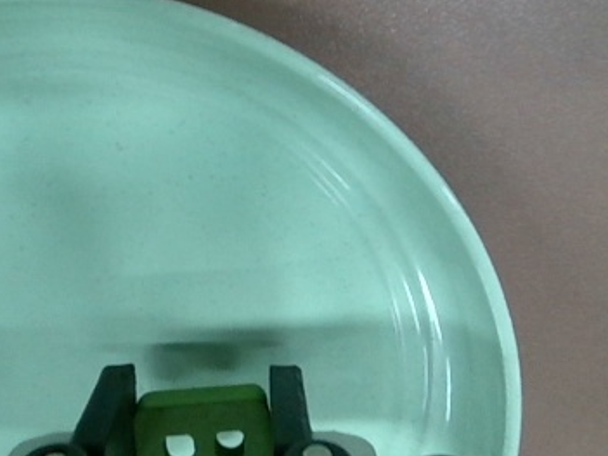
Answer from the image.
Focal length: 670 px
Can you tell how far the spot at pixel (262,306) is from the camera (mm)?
164 mm
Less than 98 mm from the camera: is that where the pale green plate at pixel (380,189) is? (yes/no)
no
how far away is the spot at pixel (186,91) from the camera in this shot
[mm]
141 mm
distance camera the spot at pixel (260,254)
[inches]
6.3 in
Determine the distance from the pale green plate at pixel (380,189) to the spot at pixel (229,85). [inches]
1.6 in
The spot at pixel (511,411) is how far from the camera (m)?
0.154 m
